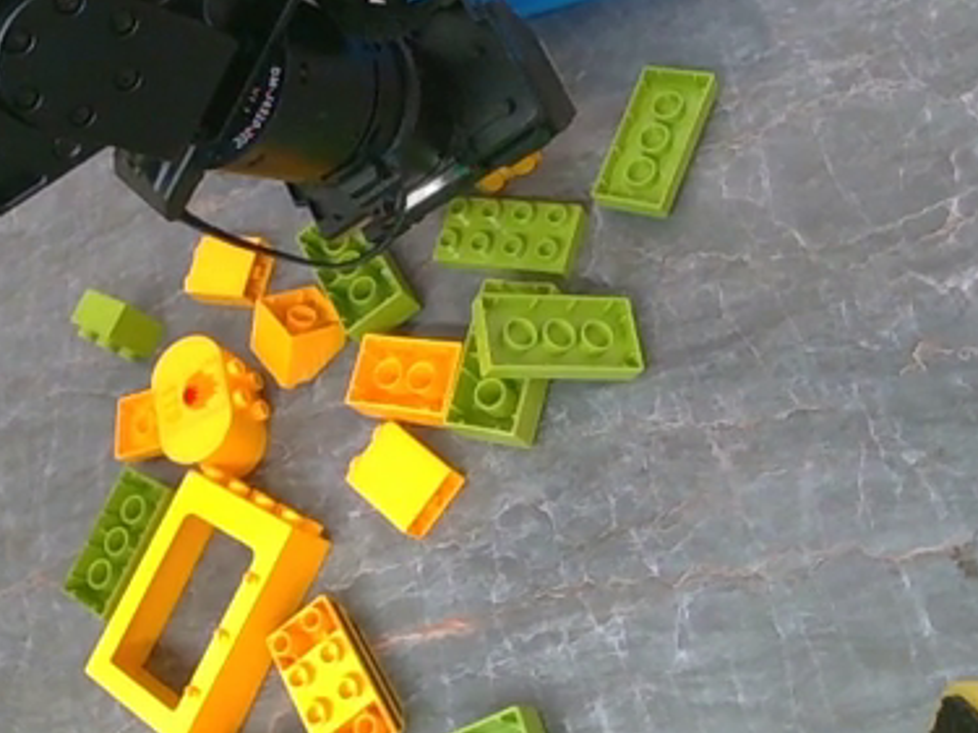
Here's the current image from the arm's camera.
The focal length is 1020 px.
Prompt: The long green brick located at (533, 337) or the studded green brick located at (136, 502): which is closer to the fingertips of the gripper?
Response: The long green brick.

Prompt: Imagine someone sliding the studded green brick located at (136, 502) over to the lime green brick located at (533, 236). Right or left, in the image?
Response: Right.

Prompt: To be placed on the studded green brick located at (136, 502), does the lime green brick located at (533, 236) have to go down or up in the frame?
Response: Down.

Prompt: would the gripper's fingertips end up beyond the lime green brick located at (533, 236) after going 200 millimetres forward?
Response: No.

